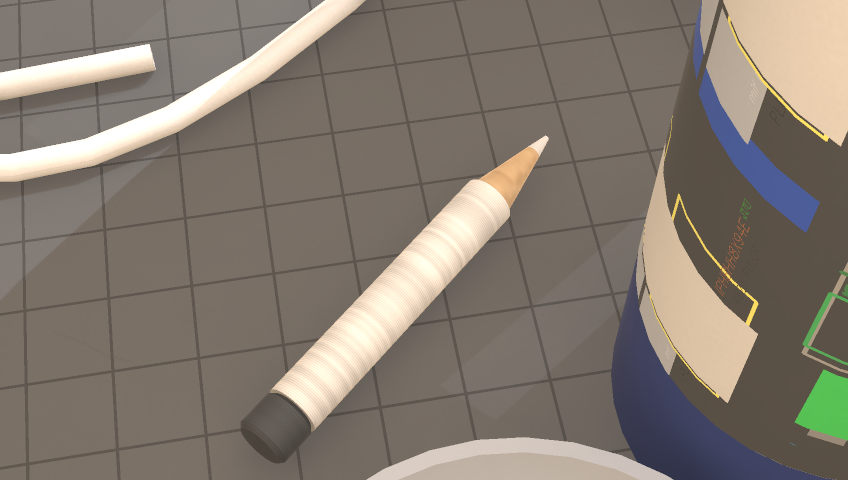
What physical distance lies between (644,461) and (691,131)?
93mm

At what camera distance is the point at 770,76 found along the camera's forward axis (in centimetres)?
16.9

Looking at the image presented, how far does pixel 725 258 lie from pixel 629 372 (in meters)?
0.07

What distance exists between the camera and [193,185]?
1.016 ft

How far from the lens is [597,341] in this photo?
11.33 inches

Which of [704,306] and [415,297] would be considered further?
[415,297]

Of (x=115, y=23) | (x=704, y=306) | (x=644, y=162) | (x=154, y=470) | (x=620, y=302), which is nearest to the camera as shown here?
(x=704, y=306)

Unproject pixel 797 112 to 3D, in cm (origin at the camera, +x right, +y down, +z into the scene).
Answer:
(4.7, -1.6, 16.7)

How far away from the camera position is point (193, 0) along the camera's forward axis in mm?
341

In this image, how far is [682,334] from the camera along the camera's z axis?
0.23 metres

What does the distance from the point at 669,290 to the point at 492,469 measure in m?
0.05

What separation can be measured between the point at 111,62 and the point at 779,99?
0.20 m

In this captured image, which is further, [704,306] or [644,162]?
[644,162]

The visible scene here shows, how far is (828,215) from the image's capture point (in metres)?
0.17

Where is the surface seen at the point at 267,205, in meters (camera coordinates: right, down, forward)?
(-0.036, -0.008, 0.307)

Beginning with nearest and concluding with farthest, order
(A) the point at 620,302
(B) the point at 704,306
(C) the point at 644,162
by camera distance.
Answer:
(B) the point at 704,306
(A) the point at 620,302
(C) the point at 644,162

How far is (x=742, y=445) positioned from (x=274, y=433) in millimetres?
90

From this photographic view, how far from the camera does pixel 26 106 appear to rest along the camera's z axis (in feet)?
1.06

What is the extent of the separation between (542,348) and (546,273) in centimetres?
1.9

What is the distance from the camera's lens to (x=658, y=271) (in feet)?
0.75

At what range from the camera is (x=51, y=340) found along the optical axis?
28.8 cm

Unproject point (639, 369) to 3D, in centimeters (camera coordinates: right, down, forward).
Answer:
(4.1, 2.5, 25.3)
